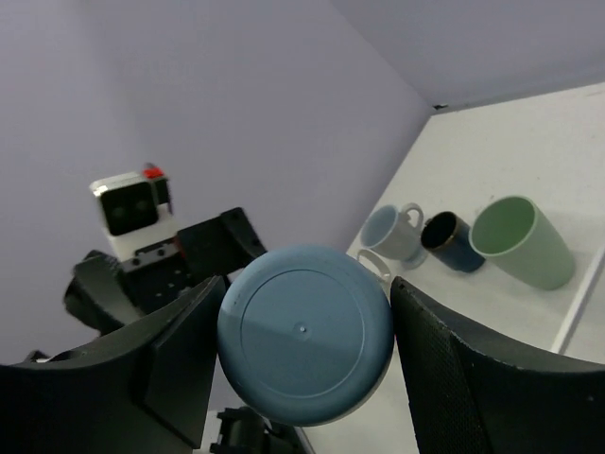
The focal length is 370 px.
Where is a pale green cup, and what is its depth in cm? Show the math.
Pixel: (511, 234)
Endpoints: (486, 208), (562, 284)
Apparent size = √((562 − 486)² + (284 − 208)²) = 107 px
Actual size ≈ 11.9 cm
Distance from the camera = focal length × actual size ÷ apparent size = 370 × 11.9 ÷ 107 = 41.1 cm
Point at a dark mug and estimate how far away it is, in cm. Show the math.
Pixel: (444, 236)
Endpoints: (428, 221), (481, 265)
Apparent size = √((481 − 428)² + (265 − 221)²) = 69 px
Actual size ≈ 9.5 cm
Distance from the camera = focal length × actual size ÷ apparent size = 370 × 9.5 ÷ 69 = 50.9 cm
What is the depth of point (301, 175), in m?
0.836
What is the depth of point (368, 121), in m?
0.872
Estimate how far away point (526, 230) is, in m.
0.435
